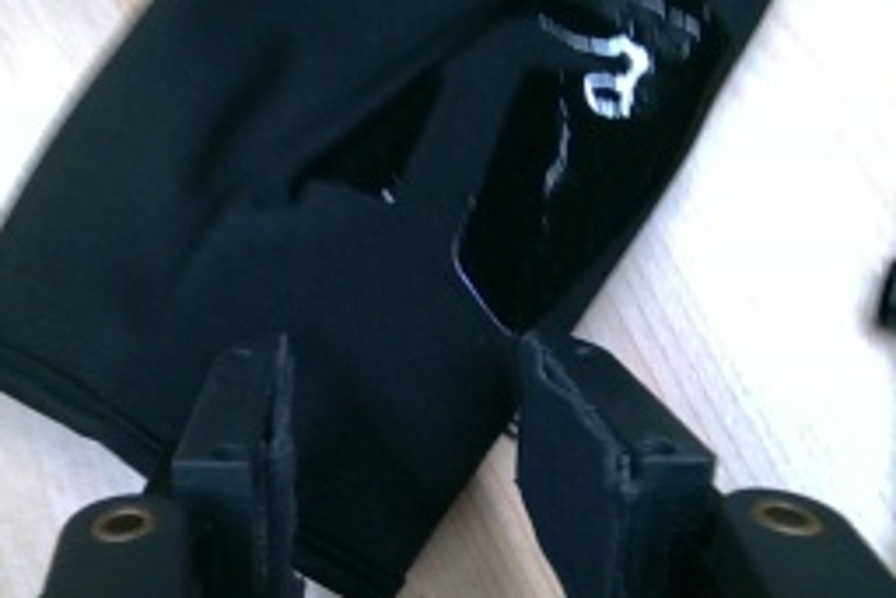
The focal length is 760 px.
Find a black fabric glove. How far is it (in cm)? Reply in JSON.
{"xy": [372, 141], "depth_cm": 12.5}
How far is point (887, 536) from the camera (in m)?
0.118
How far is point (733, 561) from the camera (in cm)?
6.4
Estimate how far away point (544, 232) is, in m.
0.122
